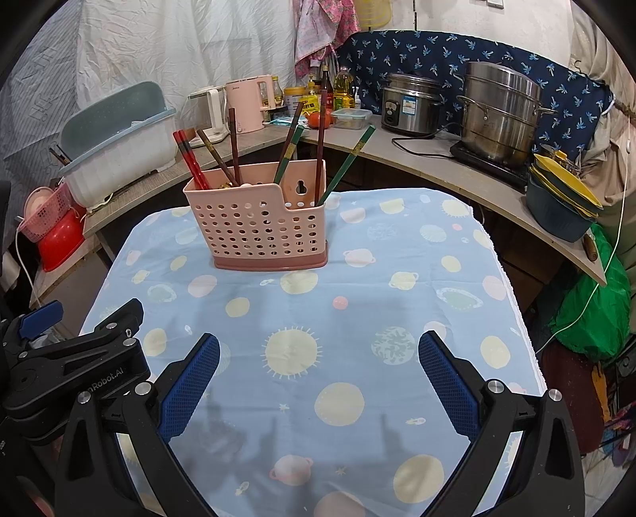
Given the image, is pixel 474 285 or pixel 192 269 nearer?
pixel 474 285

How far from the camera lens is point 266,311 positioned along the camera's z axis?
1.051 feet

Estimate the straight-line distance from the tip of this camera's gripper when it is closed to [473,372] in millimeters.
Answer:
80

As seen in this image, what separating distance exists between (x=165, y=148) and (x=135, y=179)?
0.14 metres

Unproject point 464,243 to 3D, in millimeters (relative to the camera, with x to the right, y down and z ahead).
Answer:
(252, -43, 376)

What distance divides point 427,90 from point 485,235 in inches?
27.01

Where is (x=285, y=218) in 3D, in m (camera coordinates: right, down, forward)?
(-0.044, -0.062, 0.306)

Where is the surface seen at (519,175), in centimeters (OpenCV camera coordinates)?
(61.7, -28.4, 53.4)

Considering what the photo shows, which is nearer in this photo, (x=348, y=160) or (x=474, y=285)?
(x=348, y=160)

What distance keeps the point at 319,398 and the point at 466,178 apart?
0.66 m

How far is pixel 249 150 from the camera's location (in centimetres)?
68.7

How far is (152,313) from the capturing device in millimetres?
318

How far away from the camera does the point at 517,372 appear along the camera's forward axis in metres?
0.21

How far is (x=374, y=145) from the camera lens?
2.419 ft

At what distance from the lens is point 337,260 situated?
37.6 cm

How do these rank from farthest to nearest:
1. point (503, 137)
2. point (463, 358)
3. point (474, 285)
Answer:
point (503, 137) → point (474, 285) → point (463, 358)

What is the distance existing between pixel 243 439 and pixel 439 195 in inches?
21.57

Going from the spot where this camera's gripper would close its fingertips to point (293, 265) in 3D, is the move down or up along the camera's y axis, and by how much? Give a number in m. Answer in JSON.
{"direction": "up", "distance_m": 0.040}

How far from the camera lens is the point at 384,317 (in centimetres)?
30.1

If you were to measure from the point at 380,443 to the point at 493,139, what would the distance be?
80.3 centimetres

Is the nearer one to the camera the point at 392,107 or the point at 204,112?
the point at 204,112

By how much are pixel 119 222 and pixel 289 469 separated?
0.70 metres

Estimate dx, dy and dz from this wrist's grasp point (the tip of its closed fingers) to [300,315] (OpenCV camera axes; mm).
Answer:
(-26, 25, 184)

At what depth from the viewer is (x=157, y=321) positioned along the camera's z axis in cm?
30.7

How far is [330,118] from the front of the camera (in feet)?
2.91

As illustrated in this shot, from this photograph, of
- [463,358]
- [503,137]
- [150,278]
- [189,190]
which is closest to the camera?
[463,358]

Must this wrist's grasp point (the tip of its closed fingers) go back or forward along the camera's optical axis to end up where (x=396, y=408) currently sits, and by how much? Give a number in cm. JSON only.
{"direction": "forward", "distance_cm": 8.9}
